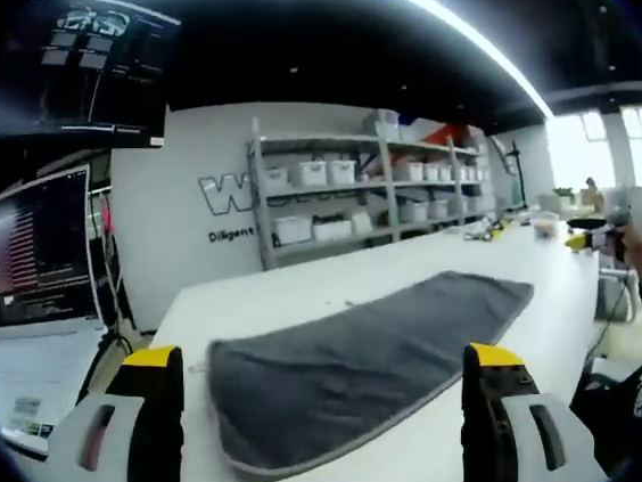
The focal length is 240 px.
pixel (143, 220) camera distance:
216.1 cm
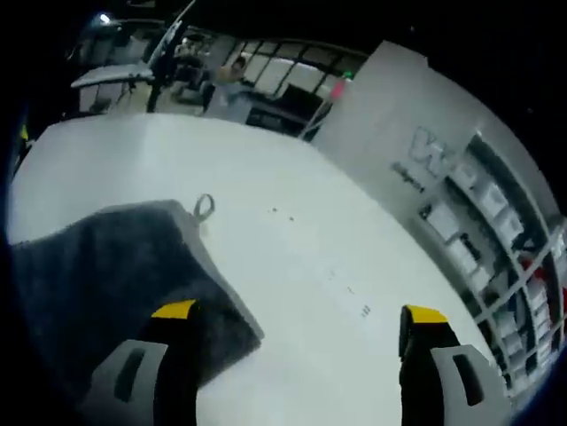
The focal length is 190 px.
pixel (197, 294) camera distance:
12.7 cm
